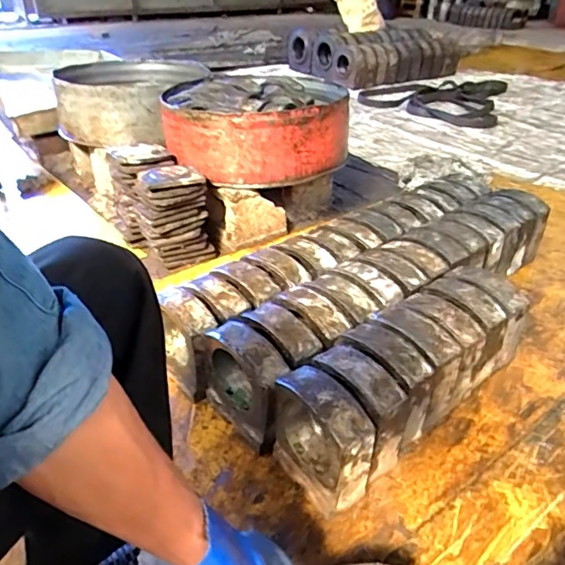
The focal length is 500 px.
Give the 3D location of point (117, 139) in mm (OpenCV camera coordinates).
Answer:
(-550, -475, 1676)

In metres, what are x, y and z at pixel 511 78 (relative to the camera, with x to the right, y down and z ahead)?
(1.095, -0.973, 2.402)

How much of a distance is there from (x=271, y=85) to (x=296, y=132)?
318 mm

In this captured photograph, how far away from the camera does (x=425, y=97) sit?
2.373 m

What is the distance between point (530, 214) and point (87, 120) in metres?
1.348

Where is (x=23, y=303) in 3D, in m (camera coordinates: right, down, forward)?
(-0.170, 0.013, 0.330)

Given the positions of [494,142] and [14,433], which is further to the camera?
[494,142]

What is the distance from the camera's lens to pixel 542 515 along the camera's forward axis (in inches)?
30.35

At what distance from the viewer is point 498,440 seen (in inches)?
35.25

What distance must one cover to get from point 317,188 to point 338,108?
1.129 ft

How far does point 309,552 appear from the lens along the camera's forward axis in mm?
741

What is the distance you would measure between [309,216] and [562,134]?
4.164ft

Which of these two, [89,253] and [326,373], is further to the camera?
[326,373]

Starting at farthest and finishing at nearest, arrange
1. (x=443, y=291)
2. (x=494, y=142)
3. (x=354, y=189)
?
(x=494, y=142) > (x=354, y=189) > (x=443, y=291)

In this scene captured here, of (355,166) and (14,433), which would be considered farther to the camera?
(355,166)

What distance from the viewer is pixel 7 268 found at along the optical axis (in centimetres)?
32.1

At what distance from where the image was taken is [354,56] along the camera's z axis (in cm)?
252.4

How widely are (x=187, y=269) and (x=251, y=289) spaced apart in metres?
0.457

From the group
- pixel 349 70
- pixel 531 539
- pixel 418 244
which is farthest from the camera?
pixel 349 70

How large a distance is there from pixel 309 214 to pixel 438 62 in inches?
60.19

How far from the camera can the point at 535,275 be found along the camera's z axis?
1.333 m

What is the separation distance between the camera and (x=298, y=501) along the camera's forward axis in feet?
2.630

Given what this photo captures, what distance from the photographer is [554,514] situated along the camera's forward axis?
0.772 m
